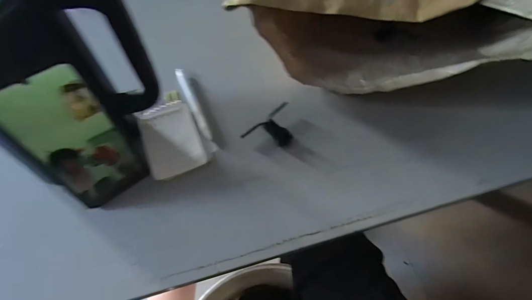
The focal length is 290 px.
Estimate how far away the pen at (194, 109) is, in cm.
42.7
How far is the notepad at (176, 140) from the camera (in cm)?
39.4
